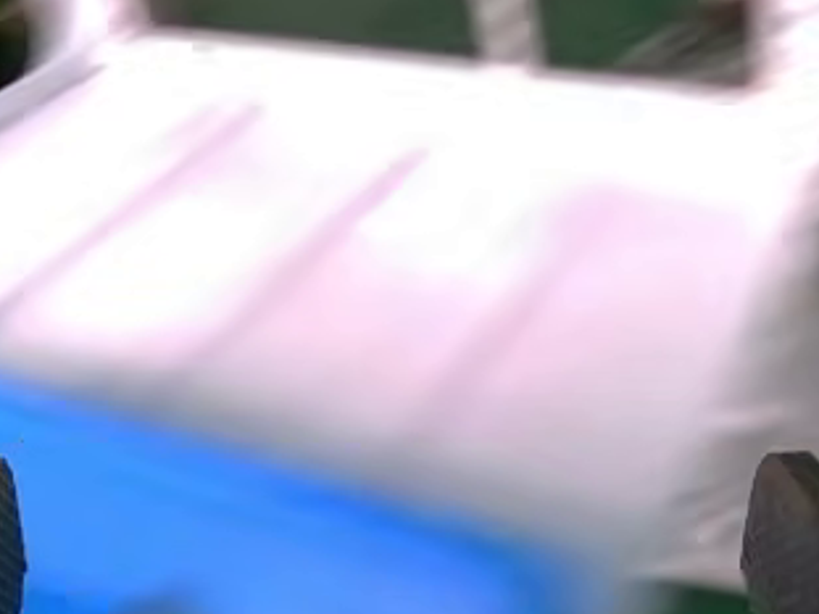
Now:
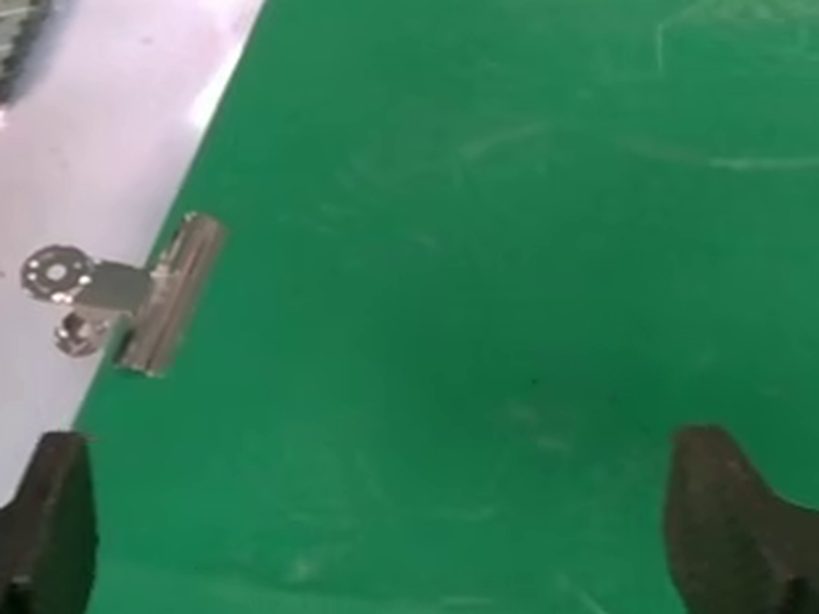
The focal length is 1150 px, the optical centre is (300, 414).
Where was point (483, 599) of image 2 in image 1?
out of view
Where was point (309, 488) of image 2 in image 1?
out of view
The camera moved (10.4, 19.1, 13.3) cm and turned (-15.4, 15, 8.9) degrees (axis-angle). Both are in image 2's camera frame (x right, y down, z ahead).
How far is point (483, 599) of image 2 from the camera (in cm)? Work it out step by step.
In image 1: out of view, so can't triangulate
Depth by eye: about 31.3 cm
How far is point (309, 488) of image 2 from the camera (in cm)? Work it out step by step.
In image 1: out of view, so can't triangulate
Depth by eye: about 34.4 cm
